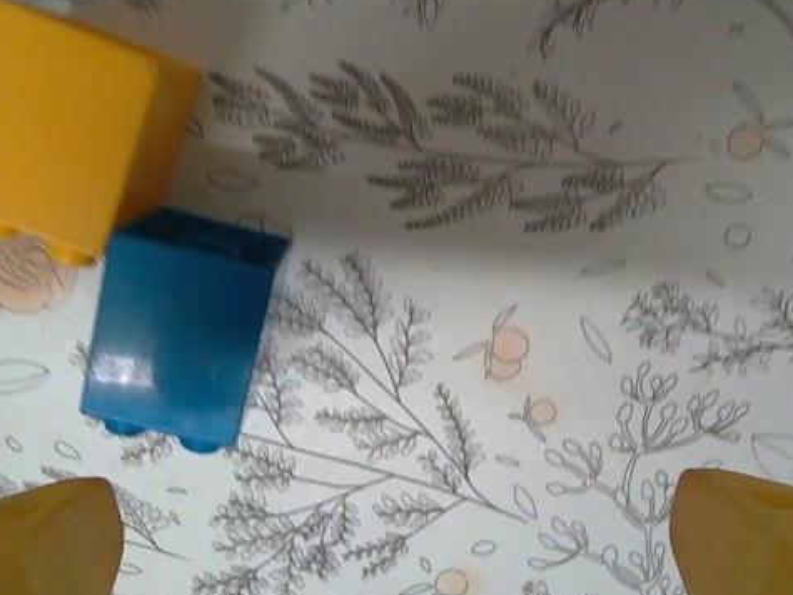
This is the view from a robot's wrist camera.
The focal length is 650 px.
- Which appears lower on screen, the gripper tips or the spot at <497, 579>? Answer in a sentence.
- The spot at <497, 579> is lower in the 2D image.
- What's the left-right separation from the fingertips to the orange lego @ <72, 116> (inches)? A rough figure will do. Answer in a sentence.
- Measured left/right from the fingertips, the orange lego @ <72, 116> sits 2in to the left.
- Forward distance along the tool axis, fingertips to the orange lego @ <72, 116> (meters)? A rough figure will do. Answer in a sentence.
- In the pointing direction, the distance still to close between the jaws and the orange lego @ <72, 116> is 0.05m.
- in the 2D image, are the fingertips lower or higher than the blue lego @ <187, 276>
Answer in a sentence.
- The fingertips are lower in the 2D image.
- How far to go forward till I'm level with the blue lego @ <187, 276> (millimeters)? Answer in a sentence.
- For the fingertips to be even with the blue lego @ <187, 276>, the arm must advance 40mm.
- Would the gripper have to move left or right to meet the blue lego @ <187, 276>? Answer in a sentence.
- The blue lego @ <187, 276> lies to the gripper's left.
